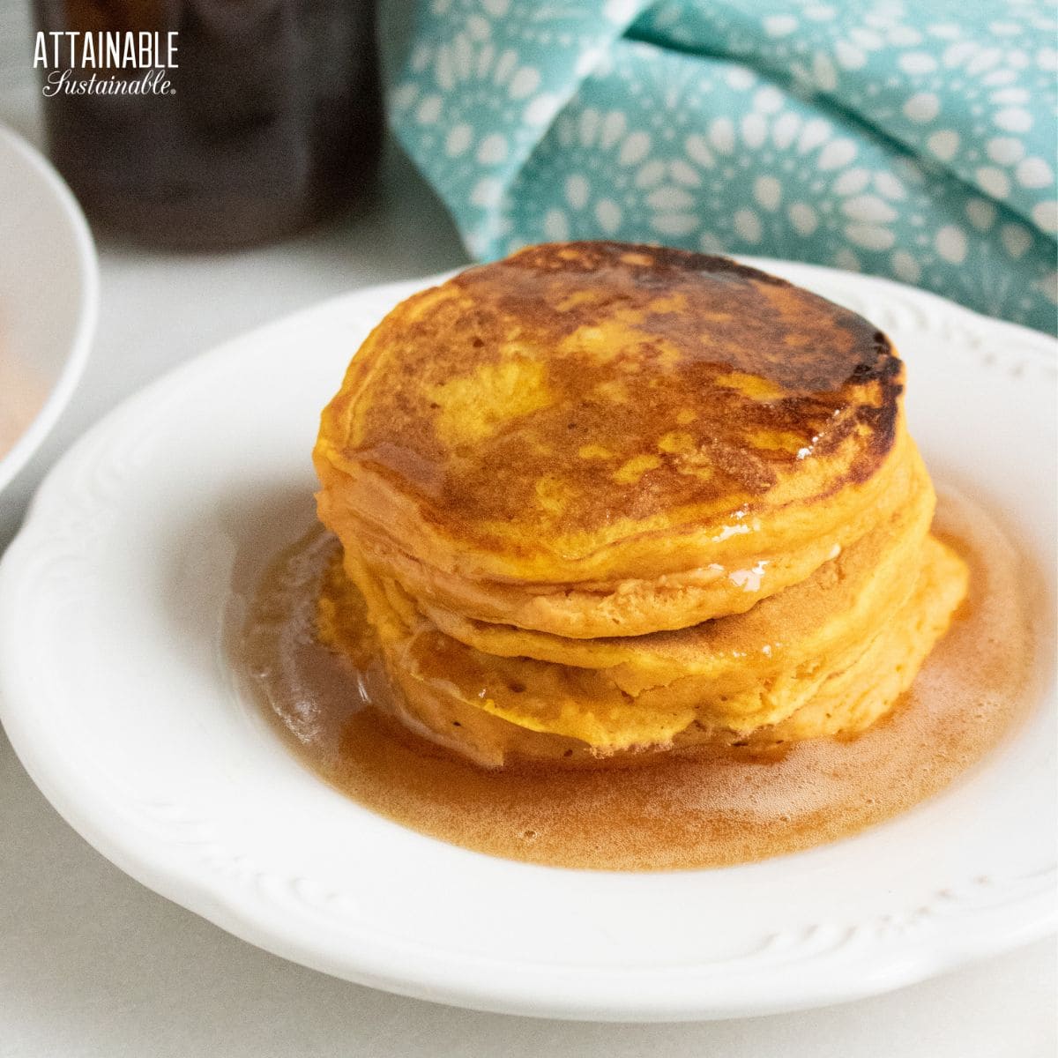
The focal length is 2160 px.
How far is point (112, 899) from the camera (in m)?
0.353
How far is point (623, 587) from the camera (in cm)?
34.6
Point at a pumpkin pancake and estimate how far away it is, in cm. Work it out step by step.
Position in the image: (678, 708)
Opposite edges: (382, 697), (932, 644)
Size in the image = sqrt((932 - 382)**2 + (697 - 644)**2) = 553 px
Physical size ~ 9.3 cm
Depth = focal length * physical size / size in the image = 2160 * 9.3 / 553 = 36.3 cm
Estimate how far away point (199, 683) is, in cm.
36.4
